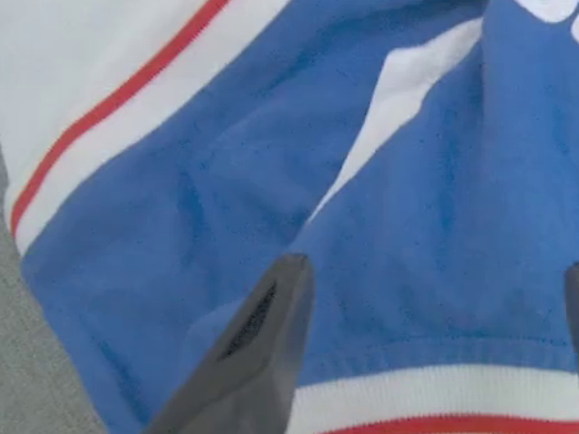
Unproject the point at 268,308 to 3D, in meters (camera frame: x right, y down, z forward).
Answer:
(-0.003, 0.013, 0.093)

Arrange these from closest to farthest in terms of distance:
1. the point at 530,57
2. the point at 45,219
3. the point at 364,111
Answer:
the point at 530,57 < the point at 364,111 < the point at 45,219

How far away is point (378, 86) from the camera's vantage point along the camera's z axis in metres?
0.158

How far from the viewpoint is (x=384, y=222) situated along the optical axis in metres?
0.127

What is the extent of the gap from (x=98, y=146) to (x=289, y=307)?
4.17 inches

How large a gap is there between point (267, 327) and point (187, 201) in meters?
0.090

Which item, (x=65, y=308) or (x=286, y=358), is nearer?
(x=286, y=358)

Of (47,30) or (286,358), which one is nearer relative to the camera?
(286,358)

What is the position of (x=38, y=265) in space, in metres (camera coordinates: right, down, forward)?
(-0.065, 0.013, 0.182)

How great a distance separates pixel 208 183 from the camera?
0.171m

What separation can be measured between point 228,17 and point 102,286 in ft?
0.254

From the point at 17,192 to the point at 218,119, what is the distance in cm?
6.1

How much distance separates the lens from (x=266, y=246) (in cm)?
16.6

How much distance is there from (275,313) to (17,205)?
12.3 cm

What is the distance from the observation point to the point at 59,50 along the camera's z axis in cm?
19.6

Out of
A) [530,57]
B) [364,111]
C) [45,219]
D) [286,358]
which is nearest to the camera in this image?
[286,358]

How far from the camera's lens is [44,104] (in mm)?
195

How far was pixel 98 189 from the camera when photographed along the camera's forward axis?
0.583 feet

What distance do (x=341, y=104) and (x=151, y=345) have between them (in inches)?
3.07

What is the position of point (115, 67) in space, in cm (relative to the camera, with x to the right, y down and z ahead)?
(-4.6, -4.1, 18.5)

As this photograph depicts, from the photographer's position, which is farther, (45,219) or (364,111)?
(45,219)

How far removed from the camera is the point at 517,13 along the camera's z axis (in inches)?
5.06

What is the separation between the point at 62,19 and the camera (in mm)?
196
